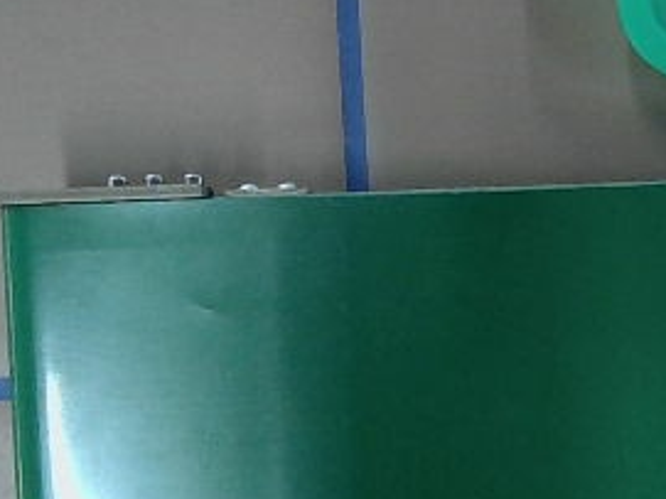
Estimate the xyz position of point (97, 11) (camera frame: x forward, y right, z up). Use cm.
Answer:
(51.5, -10.3, 10.5)

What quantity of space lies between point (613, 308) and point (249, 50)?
0.20 m

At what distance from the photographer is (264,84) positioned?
514 mm

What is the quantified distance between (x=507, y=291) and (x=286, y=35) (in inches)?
6.37

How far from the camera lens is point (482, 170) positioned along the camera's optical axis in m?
0.51

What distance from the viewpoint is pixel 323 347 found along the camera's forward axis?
437 mm

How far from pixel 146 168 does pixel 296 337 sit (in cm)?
12.4

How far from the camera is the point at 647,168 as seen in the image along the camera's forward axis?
51.2cm

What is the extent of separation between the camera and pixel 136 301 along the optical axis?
438mm

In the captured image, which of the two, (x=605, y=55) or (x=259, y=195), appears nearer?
(x=259, y=195)

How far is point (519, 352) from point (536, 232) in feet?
0.15

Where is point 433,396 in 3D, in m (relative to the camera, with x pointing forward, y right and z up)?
(0.436, 0.039, -0.057)

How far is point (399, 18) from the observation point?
1.685 feet

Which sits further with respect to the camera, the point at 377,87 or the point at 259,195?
the point at 377,87

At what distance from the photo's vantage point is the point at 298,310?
0.44 meters

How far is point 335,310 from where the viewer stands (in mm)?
437

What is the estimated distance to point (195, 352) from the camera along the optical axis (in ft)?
1.44

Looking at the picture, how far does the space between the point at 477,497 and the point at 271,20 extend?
22.9 cm

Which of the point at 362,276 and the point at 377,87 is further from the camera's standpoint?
the point at 377,87

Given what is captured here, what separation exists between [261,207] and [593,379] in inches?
5.69

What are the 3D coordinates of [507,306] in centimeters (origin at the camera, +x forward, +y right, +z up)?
(43.6, 6.8, -2.2)
